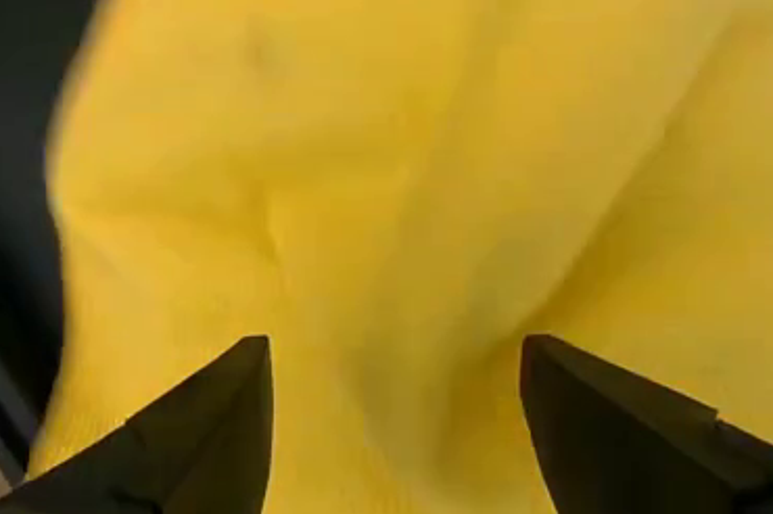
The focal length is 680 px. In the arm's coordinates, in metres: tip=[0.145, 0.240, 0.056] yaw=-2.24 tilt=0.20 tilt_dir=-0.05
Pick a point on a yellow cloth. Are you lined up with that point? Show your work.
Yellow cloth: pixel (477, 111)
Spot straight below the gripper: (402, 341)
Error right in the image ~ 0.014 m
Error up in the image ~ 0.043 m
Image right, in the arm's axes = (cos(yaw), sin(yaw)) = (cos(-2.24), sin(-2.24)) = (-0.620, -0.784)
Image up, in the arm's axes = (-sin(yaw), cos(yaw)) = (0.784, -0.620)
Move = error right * image right + error up * image up = 0.014 * (-0.620, -0.784) + 0.043 * (0.784, -0.620) = (0.025, -0.038) m
Target = tip + move = (0.145, 0.240) + (0.025, -0.038) = (0.170, 0.202) m
Length of the move = sqrt(0.025**2 + (-0.038)**2) = 0.045 m
Lined up (within 0.02 m)? 0.045 >= 0.02, so no
